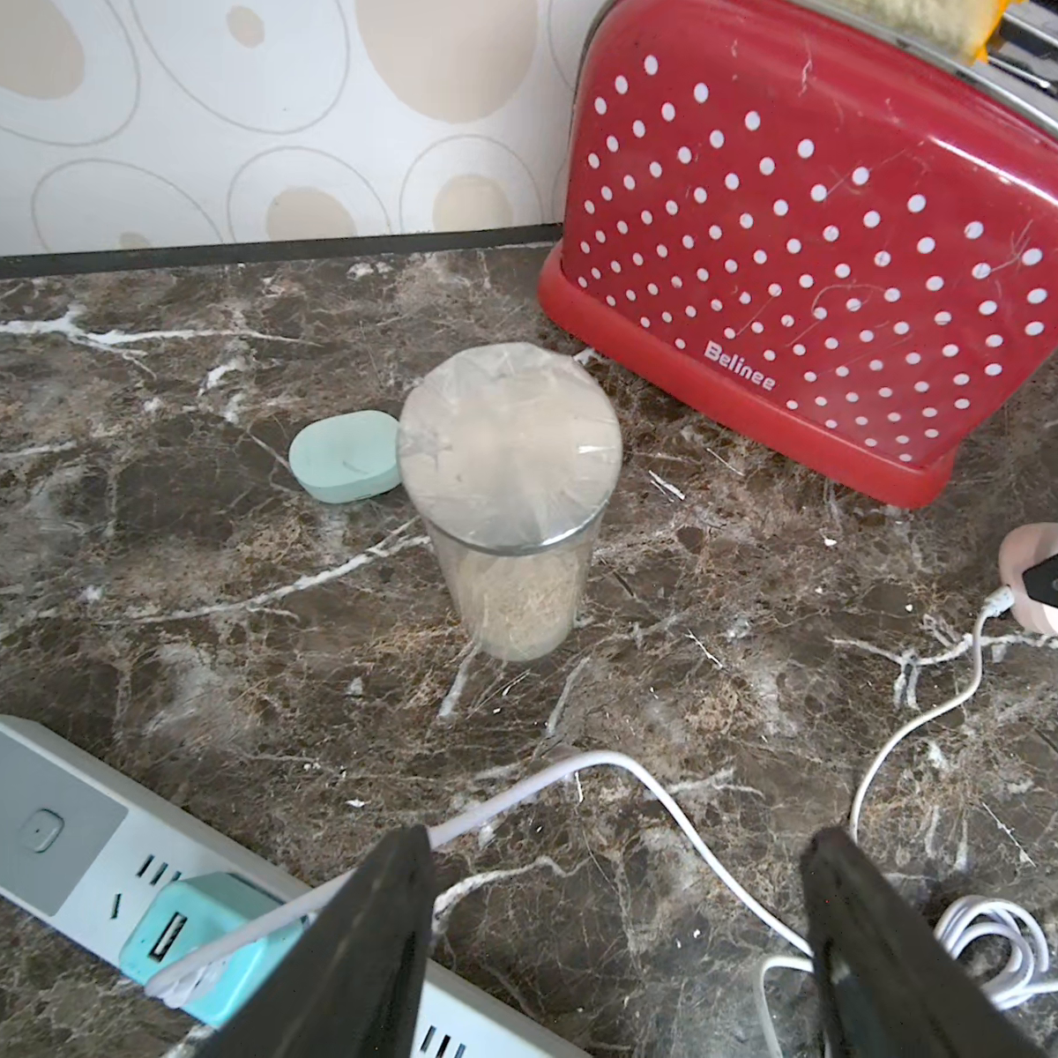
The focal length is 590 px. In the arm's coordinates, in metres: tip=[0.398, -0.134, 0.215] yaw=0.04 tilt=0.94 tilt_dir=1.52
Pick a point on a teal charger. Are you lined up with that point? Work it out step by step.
Teal charger: at (185, 942)
Spot straight below the gripper: (554, 851)
Gap right in the image ≈ -0.118 m
Gap up in the image ≈ -0.023 m
Image right, in the arm's axes = (cos(yaw), sin(yaw)) = (cos(0.04), sin(0.04)) = (0.999, 0.040)
Image up, in the arm's axes = (-sin(yaw), cos(yaw)) = (-0.040, 0.999)
Move = gap right × image right + gap up × image up = -0.118 × (0.999, 0.040) + (-0.023) × (-0.040, 0.999) = (-0.117, -0.028) m
Target = tip + move = (0.398, -0.134) + (-0.117, -0.028) = (0.281, -0.162) m
Length of the move = √((-0.117)² + (-0.028)²) = 0.120 m
Lined up (within 0.02 m)? 0.120 ≥ 0.02, so no
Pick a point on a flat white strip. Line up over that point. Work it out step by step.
Flat white strip: at (11, 825)
Spot straight below the gripper: (554, 851)
Gap right in the image ≈ -0.212 m
Gap up in the image ≈ 0.008 m
Image right, in the arm's axes = (cos(yaw), sin(yaw)) = (cos(0.04), sin(0.04)) = (0.999, 0.040)
Image up, in the arm's axes = (-sin(yaw), cos(yaw)) = (-0.040, 0.999)
Move = gap right × image right + gap up × image up = -0.212 × (0.999, 0.040) + 0.008 × (-0.040, 0.999) = (-0.212, 0.000) m
Target = tip + move = (0.398, -0.134) + (-0.212, 0.000) = (0.186, -0.134) m
Length of the move = √((-0.212)² + 0.000²) = 0.212 m
Lined up before the move (within 0.02 m)? 0.212 ≥ 0.02, so no
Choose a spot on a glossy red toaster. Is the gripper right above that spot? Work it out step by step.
Glossy red toaster: at (826, 276)
Spot straight below the gripper: (554, 851)
Gap right in the image ≈ 0.107 m
Gap up in the image ≈ 0.219 m
Image right, in the arm's axes = (cos(yaw), sin(yaw)) = (cos(0.04), sin(0.04)) = (0.999, 0.040)
Image up, in the arm's axes = (-sin(yaw), cos(yaw)) = (-0.040, 0.999)
Move = gap right × image right + gap up × image up = 0.107 × (0.999, 0.040) + 0.219 × (-0.040, 0.999) = (0.098, 0.223) m
Target = tip + move = (0.398, -0.134) + (0.098, 0.223) = (0.496, 0.089) m
Length of the move = √(0.098² + 0.223²) = 0.244 m
Lined up (within 0.02 m)? 0.244 ≥ 0.02, so no
